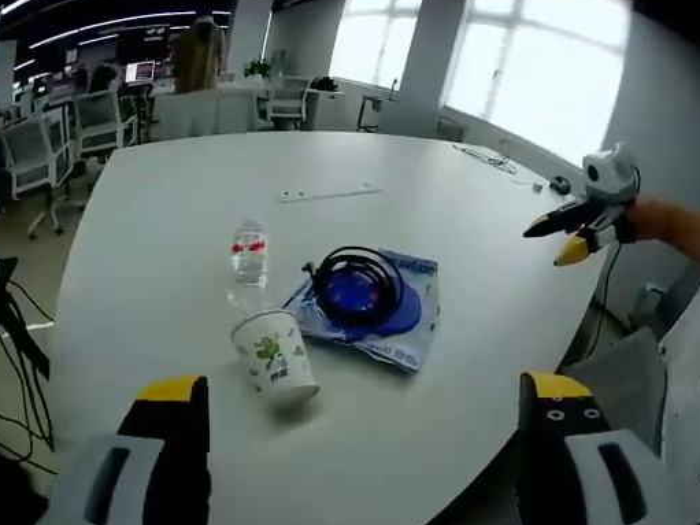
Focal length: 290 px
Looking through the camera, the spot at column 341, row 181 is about 73.4 centimetres away.
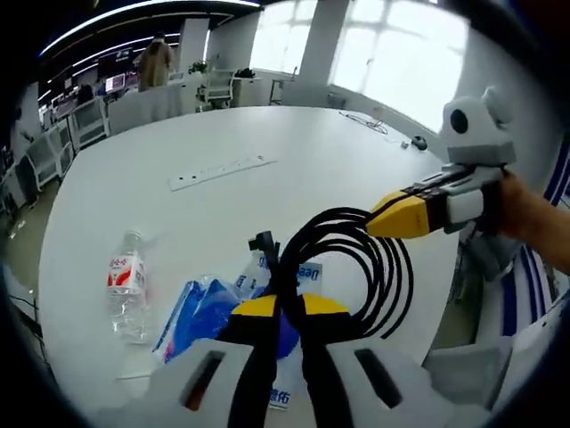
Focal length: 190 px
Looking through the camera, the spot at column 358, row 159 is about 66.0 centimetres away.
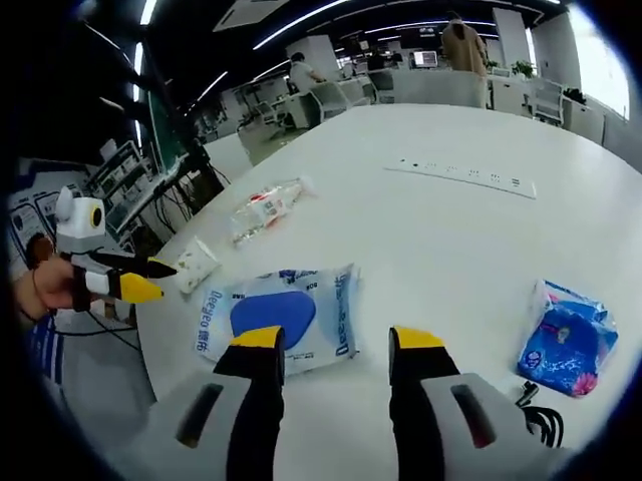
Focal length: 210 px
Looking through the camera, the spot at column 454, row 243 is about 22.2 centimetres away.
